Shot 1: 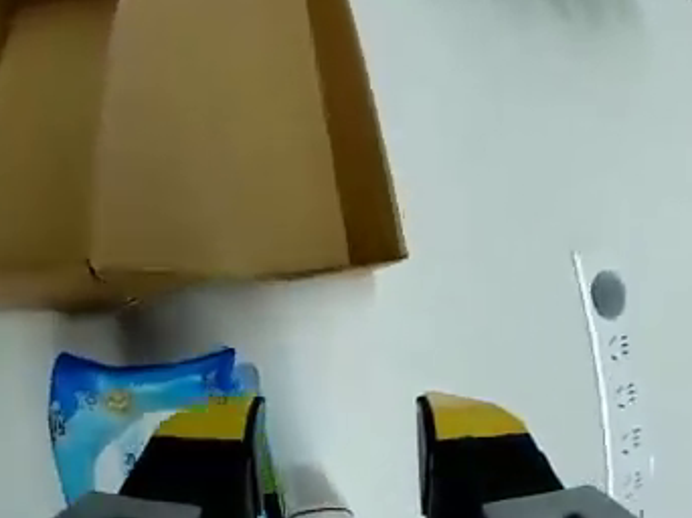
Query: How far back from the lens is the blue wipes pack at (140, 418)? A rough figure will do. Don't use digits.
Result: Seven inches.
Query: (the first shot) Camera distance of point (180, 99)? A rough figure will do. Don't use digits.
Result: Eight inches.
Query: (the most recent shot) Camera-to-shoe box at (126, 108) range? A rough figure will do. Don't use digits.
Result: Seven inches.
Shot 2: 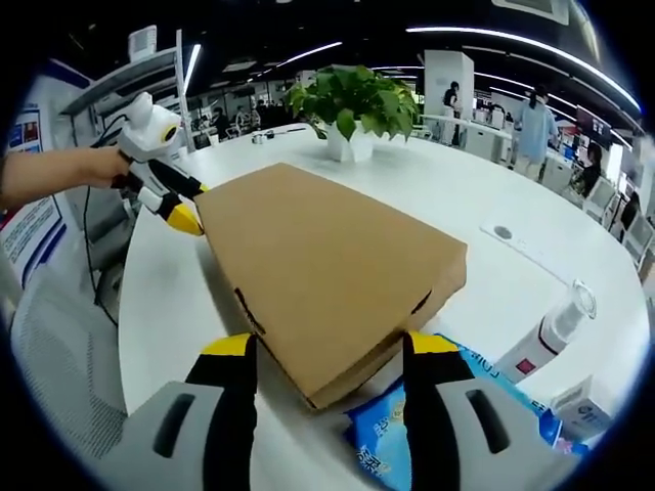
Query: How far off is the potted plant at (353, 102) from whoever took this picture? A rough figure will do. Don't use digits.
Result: Eighteen inches.
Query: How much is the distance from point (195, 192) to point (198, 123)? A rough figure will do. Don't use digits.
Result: Two hundred thirty-seven inches.
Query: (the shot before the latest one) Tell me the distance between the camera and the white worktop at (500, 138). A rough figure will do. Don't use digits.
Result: Thirteen inches.
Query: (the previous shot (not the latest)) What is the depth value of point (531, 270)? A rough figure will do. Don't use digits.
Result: Twelve inches.
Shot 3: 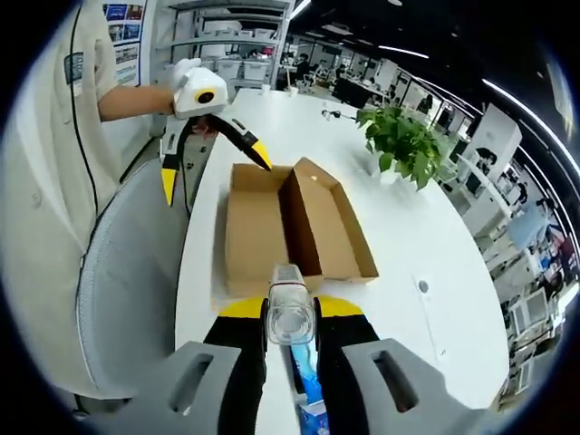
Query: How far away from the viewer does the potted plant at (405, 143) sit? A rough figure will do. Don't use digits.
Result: Twenty inches.
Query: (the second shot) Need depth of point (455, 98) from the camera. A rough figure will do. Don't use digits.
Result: One hundred thirty-eight inches.
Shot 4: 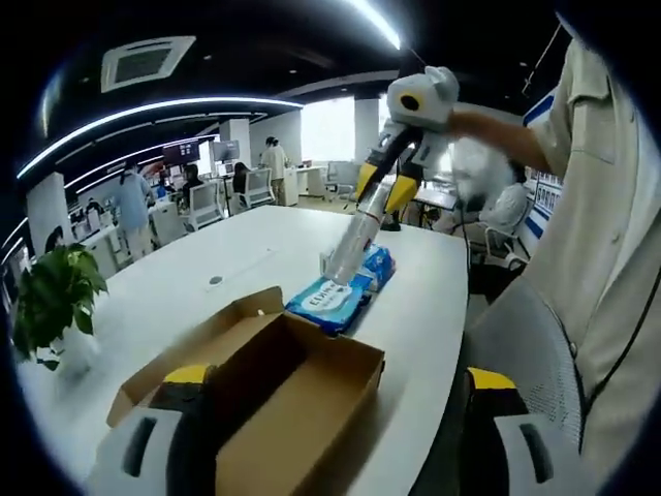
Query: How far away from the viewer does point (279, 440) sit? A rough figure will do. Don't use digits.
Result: Eight inches.
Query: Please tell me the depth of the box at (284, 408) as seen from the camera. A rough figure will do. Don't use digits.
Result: Ten inches.
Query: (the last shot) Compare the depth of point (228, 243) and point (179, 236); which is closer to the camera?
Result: Point (228, 243).
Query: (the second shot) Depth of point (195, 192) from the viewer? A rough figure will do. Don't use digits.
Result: Eleven inches.
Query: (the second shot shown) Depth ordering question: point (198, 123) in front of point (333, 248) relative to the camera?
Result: No.
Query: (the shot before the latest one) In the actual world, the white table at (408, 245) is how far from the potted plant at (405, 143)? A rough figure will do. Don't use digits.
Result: Thirteen inches.
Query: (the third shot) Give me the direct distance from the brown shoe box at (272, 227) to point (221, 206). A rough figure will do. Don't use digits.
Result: Six inches.
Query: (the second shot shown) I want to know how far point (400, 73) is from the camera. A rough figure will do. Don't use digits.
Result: One hundred seventy-four inches.
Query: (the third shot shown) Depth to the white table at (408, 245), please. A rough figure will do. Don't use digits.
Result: Twenty inches.
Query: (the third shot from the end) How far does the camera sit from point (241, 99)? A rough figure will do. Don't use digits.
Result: One hundred ninety-five inches.
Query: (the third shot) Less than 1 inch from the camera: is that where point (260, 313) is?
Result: No.
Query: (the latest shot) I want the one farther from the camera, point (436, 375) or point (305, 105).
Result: Point (305, 105).
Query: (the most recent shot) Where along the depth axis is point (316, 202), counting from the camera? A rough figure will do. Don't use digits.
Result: One hundred seventy-two inches.
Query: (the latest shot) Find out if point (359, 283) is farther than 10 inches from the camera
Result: Yes.
